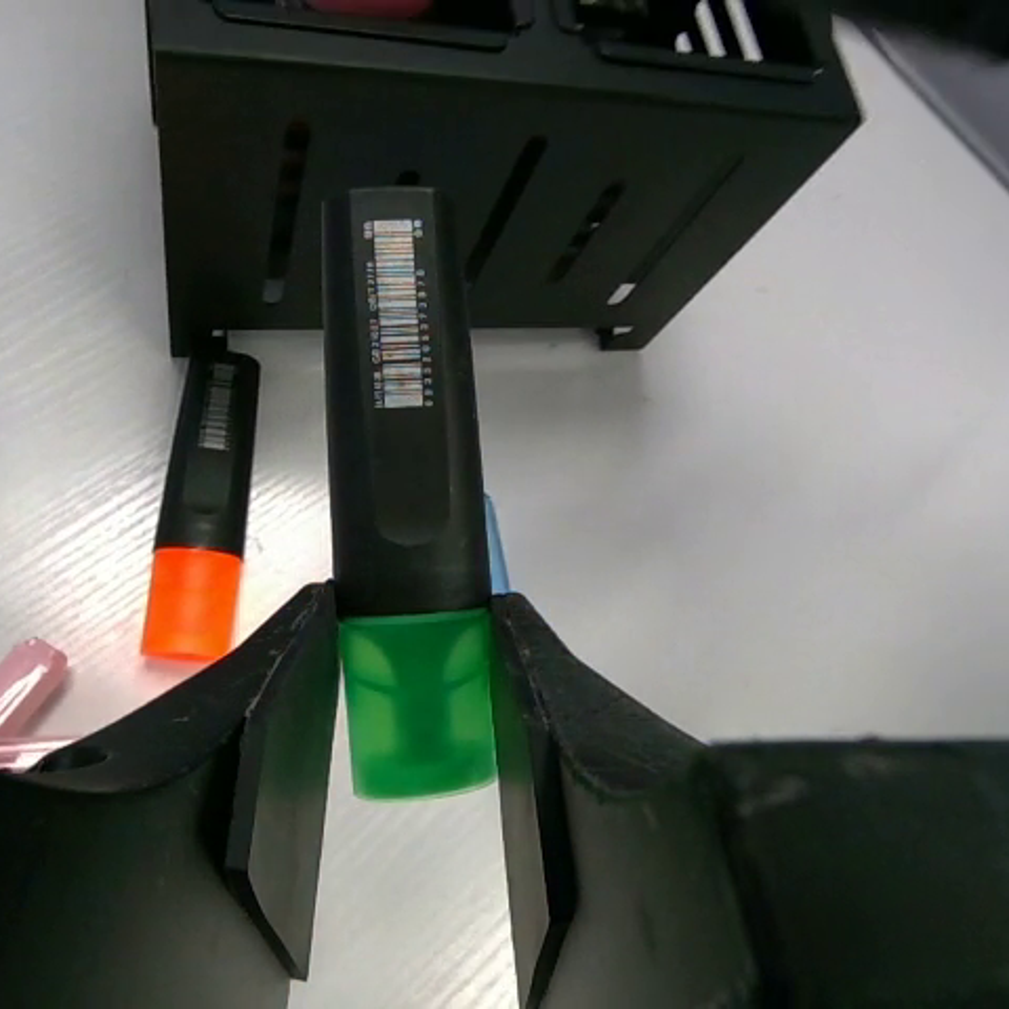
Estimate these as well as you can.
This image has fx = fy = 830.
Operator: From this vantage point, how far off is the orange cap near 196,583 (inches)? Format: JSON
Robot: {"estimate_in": 9.8}
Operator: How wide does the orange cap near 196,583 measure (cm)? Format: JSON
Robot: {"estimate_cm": 2.5}
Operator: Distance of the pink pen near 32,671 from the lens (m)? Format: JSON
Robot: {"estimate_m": 0.226}
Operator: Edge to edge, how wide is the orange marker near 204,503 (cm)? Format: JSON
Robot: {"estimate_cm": 2.6}
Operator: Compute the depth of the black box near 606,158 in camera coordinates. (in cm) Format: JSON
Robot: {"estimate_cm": 22.4}
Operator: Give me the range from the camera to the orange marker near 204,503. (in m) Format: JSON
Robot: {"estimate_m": 0.256}
